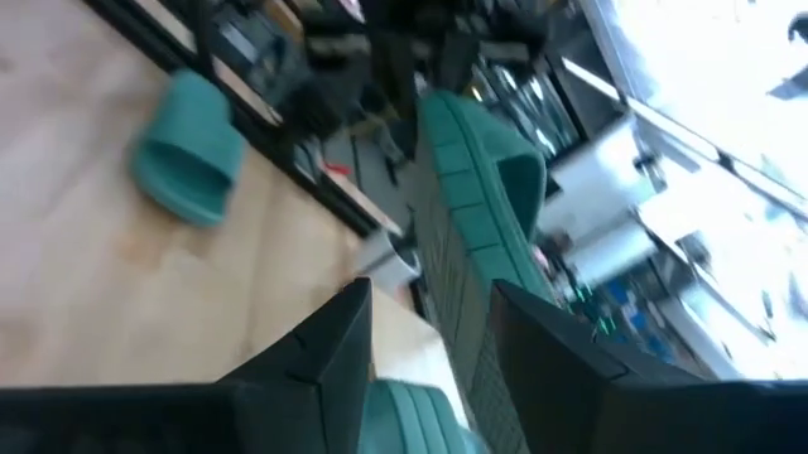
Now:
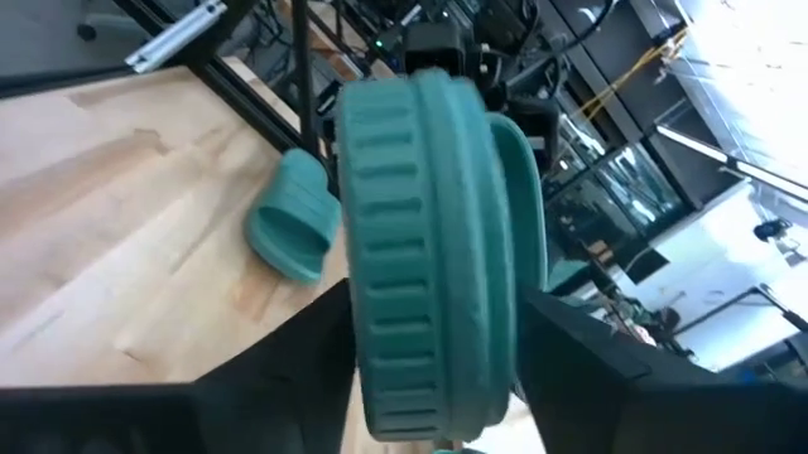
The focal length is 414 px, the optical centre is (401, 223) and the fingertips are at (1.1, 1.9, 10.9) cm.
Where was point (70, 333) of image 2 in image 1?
out of view
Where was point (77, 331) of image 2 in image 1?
out of view
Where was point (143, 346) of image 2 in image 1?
[11, 306]
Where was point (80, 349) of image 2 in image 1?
out of view
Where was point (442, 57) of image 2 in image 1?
out of view
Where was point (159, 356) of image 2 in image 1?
[32, 316]
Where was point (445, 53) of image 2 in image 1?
out of view
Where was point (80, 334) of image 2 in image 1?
out of view
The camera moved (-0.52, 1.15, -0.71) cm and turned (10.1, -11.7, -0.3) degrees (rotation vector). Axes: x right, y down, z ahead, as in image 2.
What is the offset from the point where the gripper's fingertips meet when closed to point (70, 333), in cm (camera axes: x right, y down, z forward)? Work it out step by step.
Match in image 1: out of view, so can't triangulate
Depth by eye ≈ 25.5 cm
Right of the camera ≈ -20.7 cm
Down from the camera ≈ 6.9 cm
From the fingertips = (right, down, depth) - fingertips = (-20.7, 6.9, 25.5) - (1.1, 1.9, 10.9) = (-21.8, 5.0, 14.6) cm
Between the fingers? no
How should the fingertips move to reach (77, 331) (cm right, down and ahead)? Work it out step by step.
Match in image 1: out of view, so can't triangulate
Depth by eye ≈ 26.0 cm
Right of the camera ≈ -20.6 cm
Down from the camera ≈ 6.9 cm
From the fingertips = (right, down, depth) - fingertips = (-20.6, 6.9, 26.0) - (1.1, 1.9, 10.9) = (-21.7, 5.0, 15.1) cm
Between the fingers? no
